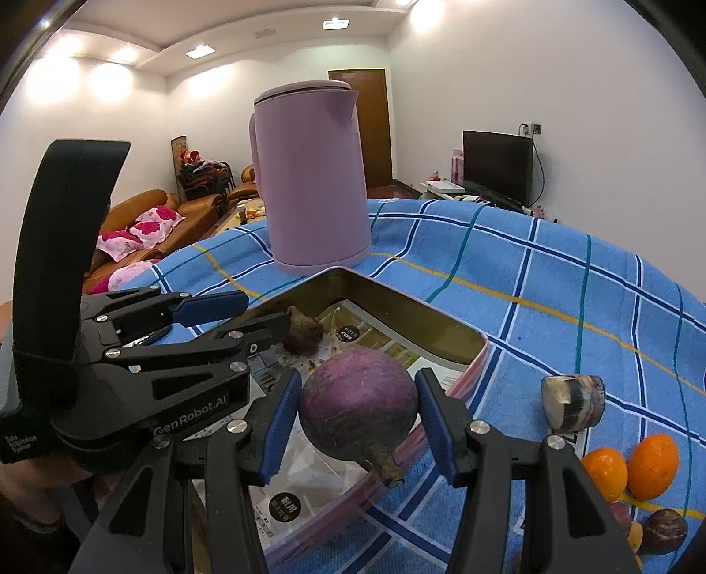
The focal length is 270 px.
Going straight from point (177, 199) to the purple round root located at (358, 400) covers 398.5cm.
Between point (518, 244) and point (563, 176), the one lying at greater depth is point (563, 176).
The depth of the purple round root located at (358, 400) is 9.2cm.
In camera coordinates, point (144, 357) has a depth of 8.4cm.
From the camera, point (177, 199) is more distant than point (539, 129) by 177.6cm.
In the real scene, point (518, 244) and the cut root chunk located at (572, 402) are separated by 21.2cm, point to point.
